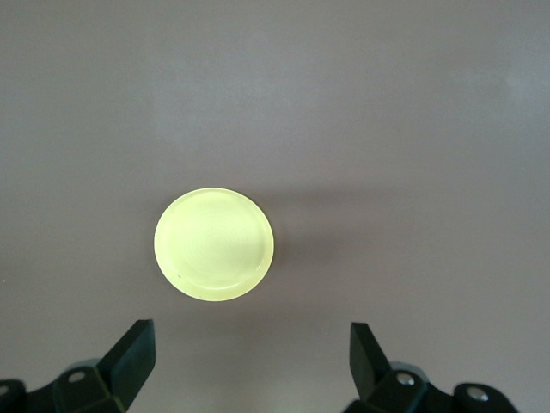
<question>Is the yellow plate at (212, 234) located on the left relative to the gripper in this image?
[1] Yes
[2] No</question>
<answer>1</answer>
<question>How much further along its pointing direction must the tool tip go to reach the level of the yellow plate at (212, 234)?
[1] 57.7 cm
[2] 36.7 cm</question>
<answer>2</answer>
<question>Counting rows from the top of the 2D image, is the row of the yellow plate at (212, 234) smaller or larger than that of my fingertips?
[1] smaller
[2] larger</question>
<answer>1</answer>
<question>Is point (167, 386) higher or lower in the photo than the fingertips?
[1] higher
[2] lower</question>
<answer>2</answer>
